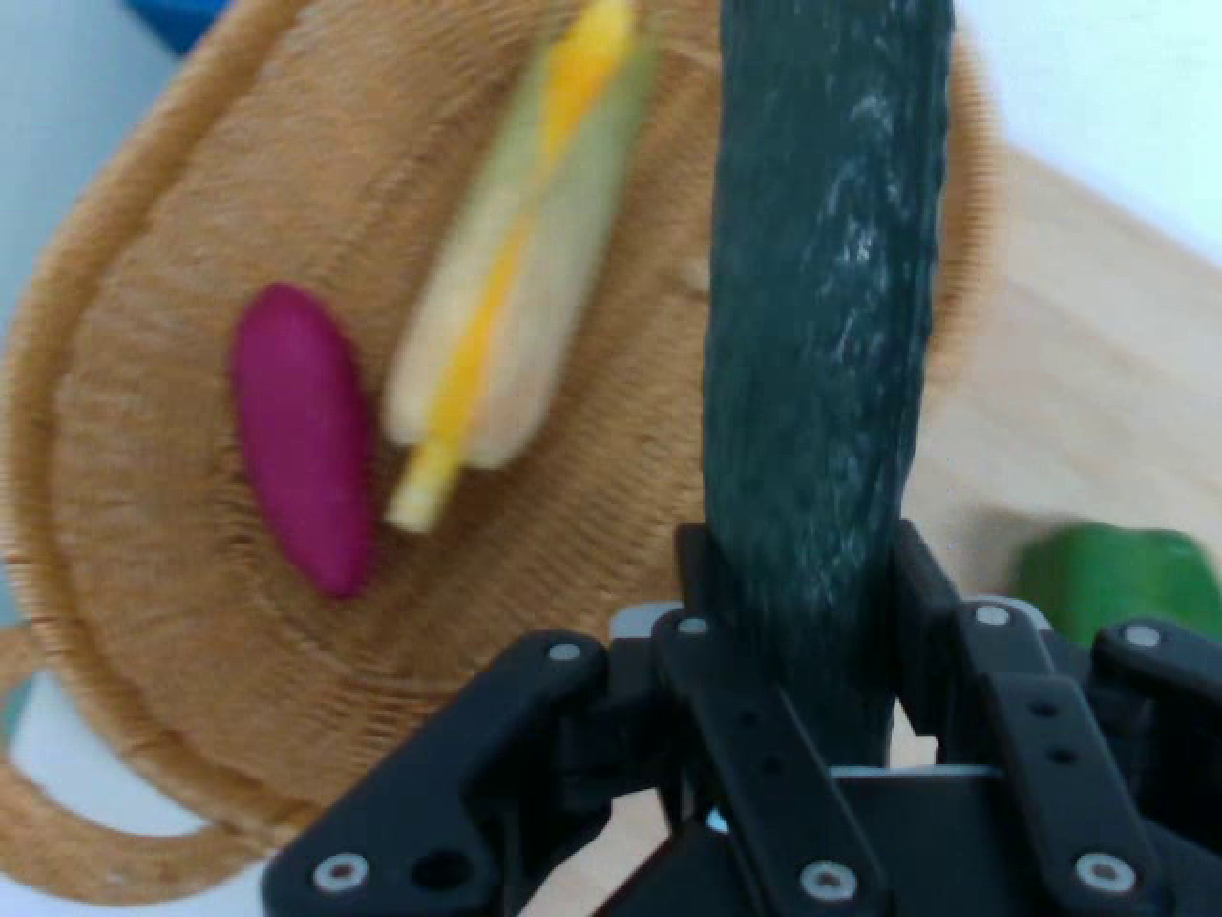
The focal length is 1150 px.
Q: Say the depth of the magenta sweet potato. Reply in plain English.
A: The camera is separated from the magenta sweet potato by 0.395 meters.
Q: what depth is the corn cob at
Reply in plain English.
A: Measured from the camera, the corn cob is 0.375 meters away.
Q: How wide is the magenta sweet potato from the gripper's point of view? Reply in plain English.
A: To fit around the magenta sweet potato, the fingers should spread 0.046 meters.
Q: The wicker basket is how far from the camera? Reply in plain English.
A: The distance between the camera and the wicker basket comes out to 0.413 meters.
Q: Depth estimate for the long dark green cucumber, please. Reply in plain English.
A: The estimated depth of the long dark green cucumber from the camera is 0.162 meters.
